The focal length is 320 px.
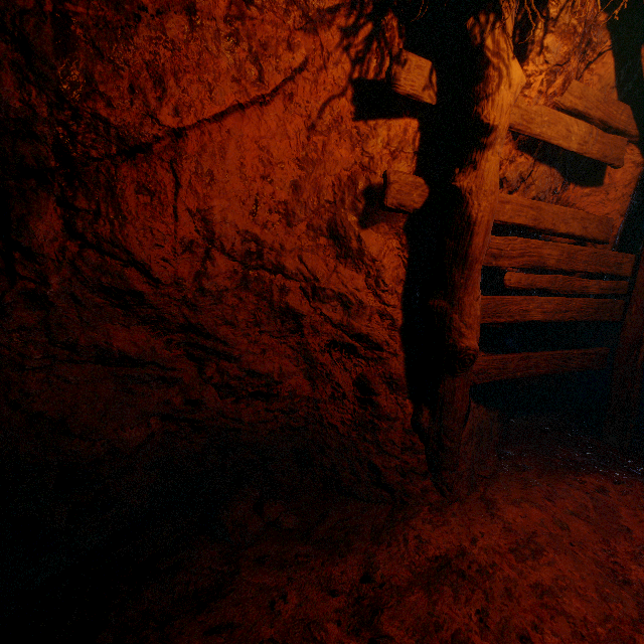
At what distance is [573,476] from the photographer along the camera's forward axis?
113 inches

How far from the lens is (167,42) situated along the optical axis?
1.72m

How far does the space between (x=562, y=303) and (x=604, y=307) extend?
72 cm

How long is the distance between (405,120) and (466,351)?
1.64 meters

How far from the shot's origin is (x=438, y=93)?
2139 millimetres

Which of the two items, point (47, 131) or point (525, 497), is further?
point (525, 497)

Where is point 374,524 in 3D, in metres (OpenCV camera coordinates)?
(0.36, 1.38, 2.19)

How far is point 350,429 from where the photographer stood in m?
2.50

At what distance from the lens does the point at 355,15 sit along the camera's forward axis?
2.14 metres

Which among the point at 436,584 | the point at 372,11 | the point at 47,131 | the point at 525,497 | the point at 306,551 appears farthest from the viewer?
the point at 525,497

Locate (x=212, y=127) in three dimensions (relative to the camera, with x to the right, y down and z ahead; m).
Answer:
(-0.64, -1.14, 1.88)

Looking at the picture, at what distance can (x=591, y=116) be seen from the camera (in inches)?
110

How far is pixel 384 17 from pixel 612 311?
3557 mm

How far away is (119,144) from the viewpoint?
1693 mm

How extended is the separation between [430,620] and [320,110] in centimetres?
305

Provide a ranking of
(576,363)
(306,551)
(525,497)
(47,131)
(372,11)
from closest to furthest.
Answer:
1. (47,131)
2. (306,551)
3. (372,11)
4. (525,497)
5. (576,363)

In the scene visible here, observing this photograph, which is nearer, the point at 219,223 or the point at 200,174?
the point at 200,174

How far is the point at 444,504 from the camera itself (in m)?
2.34

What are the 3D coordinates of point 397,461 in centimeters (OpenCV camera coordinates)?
(56, 103, 238)

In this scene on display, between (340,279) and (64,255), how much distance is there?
163 cm

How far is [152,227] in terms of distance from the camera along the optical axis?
1.78 meters

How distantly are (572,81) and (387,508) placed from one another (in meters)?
3.64

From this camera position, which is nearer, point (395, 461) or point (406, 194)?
point (406, 194)
